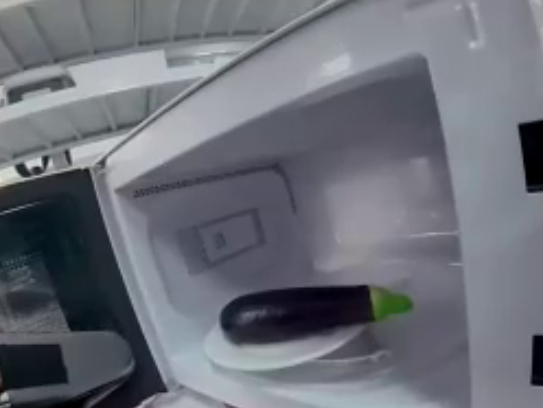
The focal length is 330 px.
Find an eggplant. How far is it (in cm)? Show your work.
Pixel: (272, 314)
Endpoints: (222, 324), (403, 294)
Size in pixels = sqrt((403 - 222)^2 + (324 - 294)^2) = 183 px
Actual size ≈ 15.1 cm
Depth = focal length * actual size / size in pixels = 330 * 15.1 / 183 = 27.2 cm
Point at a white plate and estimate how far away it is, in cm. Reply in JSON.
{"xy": [244, 358], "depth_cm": 25.2}
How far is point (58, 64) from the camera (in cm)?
129.4
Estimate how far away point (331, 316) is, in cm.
24.5
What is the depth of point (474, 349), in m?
0.128
